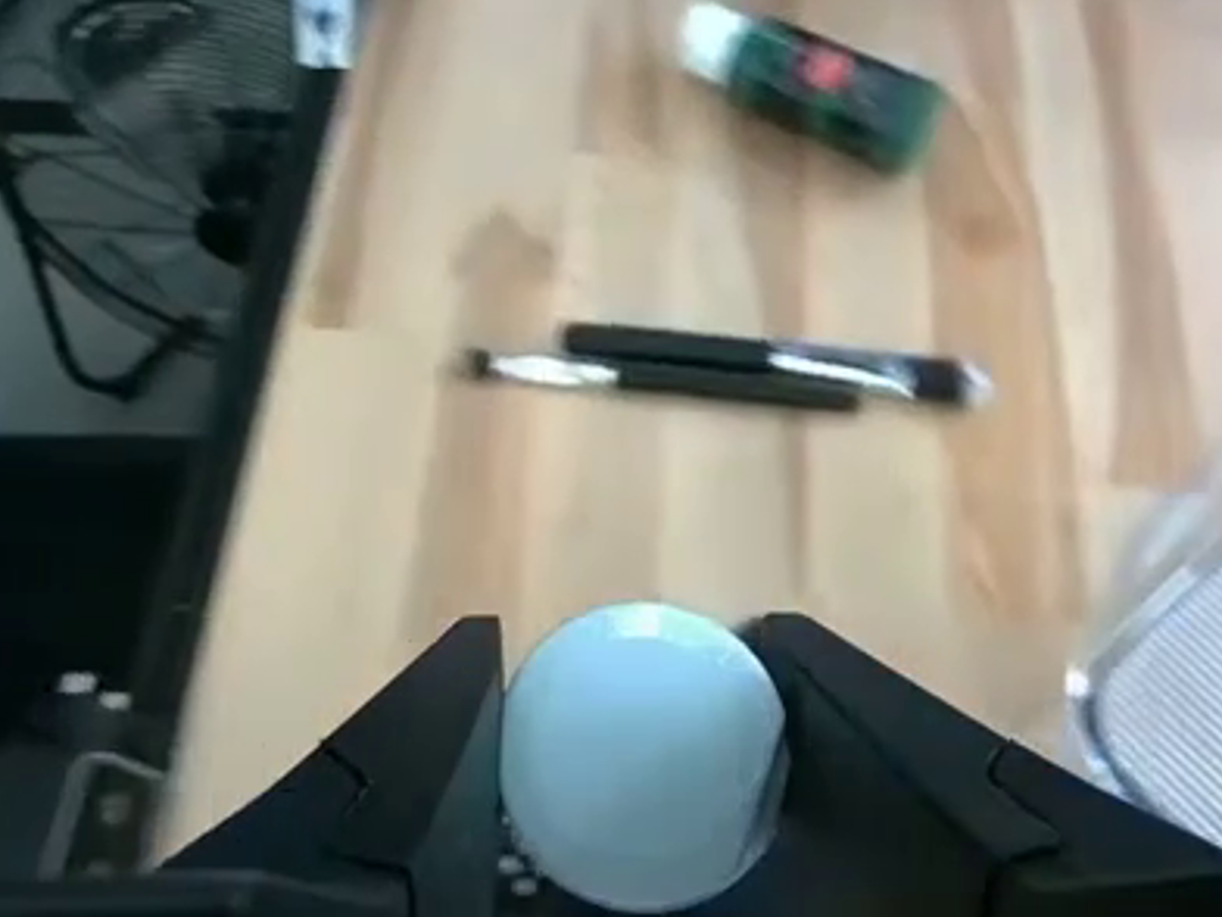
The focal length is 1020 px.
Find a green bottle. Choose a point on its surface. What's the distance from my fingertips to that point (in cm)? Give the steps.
Where the fingertips would meet: at (658, 674), depth ≈ 10.9 cm
Green bottle: at (805, 82), depth ≈ 37.2 cm
Ahead = object depth - fingertip depth = 37.2 - 10.9 = 26.3 cm
Right of the fingertips ≈ 8.0 cm
Down from the fingertips ≈ -17.2 cm
Straight-line distance = √(ahead² + right² + down²) = √(26.3² + 8.0² + (-17.2)²) = 32.4 cm
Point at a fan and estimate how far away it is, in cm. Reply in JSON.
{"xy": [135, 35], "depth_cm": 93.0}
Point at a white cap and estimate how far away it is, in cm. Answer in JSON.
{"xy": [709, 32], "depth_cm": 38.7}
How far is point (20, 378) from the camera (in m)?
1.32
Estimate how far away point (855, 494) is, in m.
0.33
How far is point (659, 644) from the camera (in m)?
0.09
